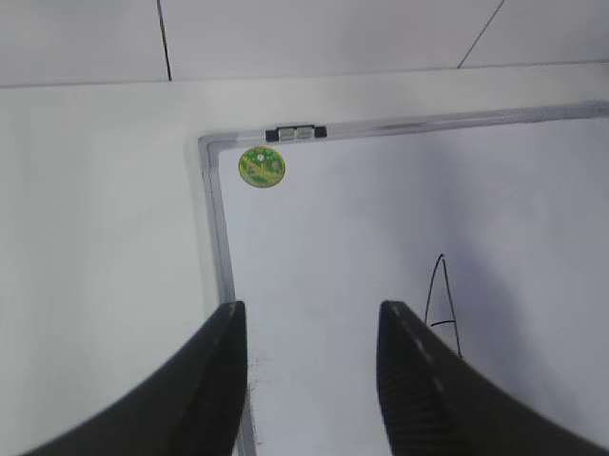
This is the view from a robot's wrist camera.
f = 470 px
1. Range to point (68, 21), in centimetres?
45.2 cm
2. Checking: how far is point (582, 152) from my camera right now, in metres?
0.613 m
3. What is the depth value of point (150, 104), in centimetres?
54.2 cm
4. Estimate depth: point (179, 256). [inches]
19.1 in
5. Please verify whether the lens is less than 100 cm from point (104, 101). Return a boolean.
True
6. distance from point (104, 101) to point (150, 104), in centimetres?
5.0 cm
